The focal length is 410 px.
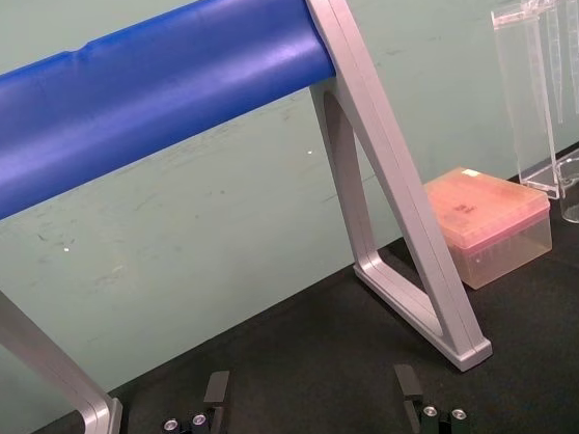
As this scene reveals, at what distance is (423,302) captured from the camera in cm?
30.3

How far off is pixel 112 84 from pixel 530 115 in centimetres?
27.8

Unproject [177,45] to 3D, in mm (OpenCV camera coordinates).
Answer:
(-59, -91, 220)

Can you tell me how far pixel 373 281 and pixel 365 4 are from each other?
43.3 cm

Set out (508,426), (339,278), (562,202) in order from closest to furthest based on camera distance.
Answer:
(508,426) → (562,202) → (339,278)

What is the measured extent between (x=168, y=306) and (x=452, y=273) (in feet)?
1.709

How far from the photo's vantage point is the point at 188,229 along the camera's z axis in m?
0.621

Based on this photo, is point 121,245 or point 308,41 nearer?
point 308,41

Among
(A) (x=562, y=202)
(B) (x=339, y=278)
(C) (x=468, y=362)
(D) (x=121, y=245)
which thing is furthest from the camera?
(D) (x=121, y=245)

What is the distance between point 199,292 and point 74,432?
0.310 metres

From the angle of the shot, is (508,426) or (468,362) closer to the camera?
(508,426)

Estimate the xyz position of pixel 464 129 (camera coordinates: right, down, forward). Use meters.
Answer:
(0.304, -0.152, 0.710)

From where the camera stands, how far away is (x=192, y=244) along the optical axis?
630mm

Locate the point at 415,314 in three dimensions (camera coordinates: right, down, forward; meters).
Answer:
(0.092, 0.071, 0.296)

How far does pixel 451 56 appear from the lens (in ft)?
2.154

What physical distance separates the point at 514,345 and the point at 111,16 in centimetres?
55.8

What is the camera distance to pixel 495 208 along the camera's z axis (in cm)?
28.7

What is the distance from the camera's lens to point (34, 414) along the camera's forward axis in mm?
662

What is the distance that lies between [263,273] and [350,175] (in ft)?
1.294

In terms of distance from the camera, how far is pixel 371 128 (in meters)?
0.227

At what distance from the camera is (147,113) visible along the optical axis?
221 mm

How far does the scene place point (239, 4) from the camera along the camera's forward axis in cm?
22.2

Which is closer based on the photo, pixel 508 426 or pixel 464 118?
pixel 508 426
